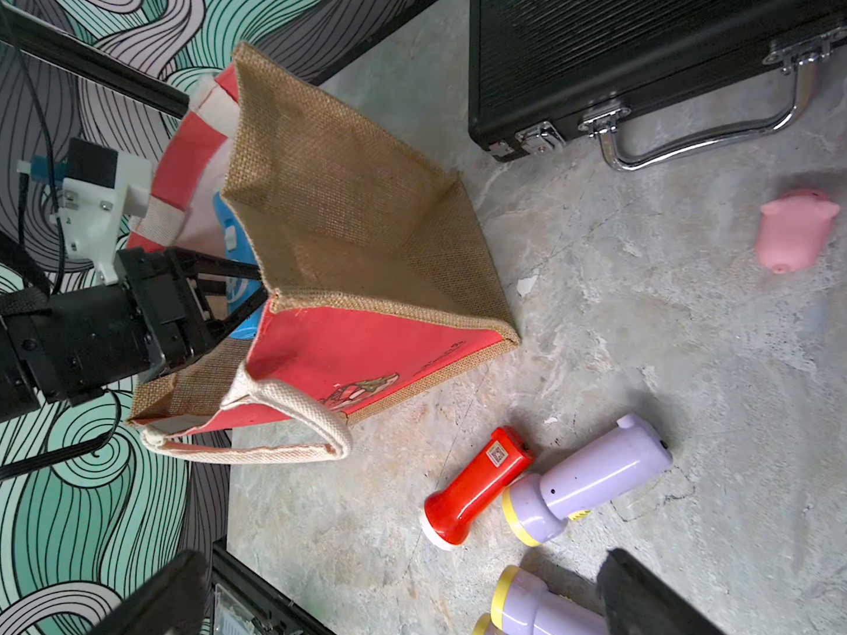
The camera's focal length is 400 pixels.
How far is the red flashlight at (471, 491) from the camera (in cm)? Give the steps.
True span ≈ 11.8 cm
Endpoints: (427, 537), (522, 441)
Apparent span = sqrt((522 - 427)^2 + (537 - 441)^2) = 135 px
Depth = focal length * true span / apparent span = 400 * 11.8 / 135 = 35.0 cm
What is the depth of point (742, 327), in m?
0.26
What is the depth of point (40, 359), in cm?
21.6
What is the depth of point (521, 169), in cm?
36.8
